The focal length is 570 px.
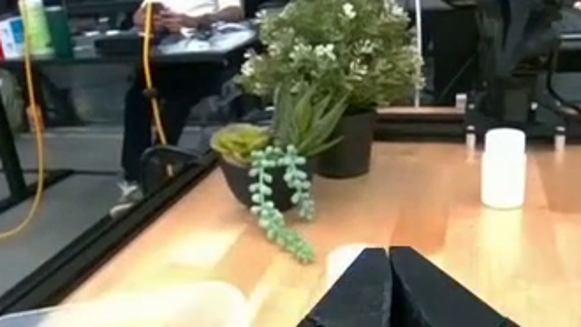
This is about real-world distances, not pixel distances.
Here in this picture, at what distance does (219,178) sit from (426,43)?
0.56 m

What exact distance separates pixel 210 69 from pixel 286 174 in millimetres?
1887

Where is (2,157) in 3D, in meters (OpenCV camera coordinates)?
(-1.462, -0.030, 2.964)

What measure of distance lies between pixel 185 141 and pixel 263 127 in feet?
7.33

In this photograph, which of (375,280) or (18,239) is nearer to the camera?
(375,280)

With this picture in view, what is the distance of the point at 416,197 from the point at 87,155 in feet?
10.56

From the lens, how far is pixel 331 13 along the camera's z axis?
0.57 metres

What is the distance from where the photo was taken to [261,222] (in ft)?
1.73

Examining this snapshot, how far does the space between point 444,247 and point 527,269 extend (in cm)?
7.1

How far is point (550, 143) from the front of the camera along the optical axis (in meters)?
0.70

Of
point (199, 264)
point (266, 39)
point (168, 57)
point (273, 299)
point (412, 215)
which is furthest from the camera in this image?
point (168, 57)

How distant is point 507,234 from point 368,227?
0.12 m

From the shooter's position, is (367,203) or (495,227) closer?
(495,227)

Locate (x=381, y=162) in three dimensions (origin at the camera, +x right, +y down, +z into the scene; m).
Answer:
(0.112, -0.001, 0.695)

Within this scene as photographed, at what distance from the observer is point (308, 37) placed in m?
0.58

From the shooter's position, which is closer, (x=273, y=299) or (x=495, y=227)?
(x=273, y=299)

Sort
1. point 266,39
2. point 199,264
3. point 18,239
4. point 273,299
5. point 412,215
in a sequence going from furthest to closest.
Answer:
point 18,239
point 266,39
point 412,215
point 199,264
point 273,299

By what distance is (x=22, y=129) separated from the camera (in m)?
3.48

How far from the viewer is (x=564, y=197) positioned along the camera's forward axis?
0.55 metres

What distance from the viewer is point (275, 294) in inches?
17.30

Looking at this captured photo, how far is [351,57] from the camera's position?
56.3 cm

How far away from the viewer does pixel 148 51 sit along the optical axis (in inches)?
83.56

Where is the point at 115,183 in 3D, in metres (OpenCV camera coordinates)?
(-0.929, 0.110, 3.084)
